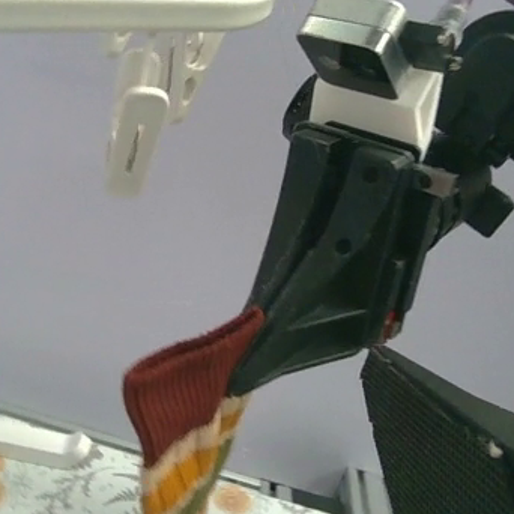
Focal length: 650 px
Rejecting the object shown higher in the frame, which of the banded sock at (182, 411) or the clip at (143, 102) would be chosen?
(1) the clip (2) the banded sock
2
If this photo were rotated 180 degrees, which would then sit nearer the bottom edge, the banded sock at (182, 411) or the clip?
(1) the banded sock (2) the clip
2
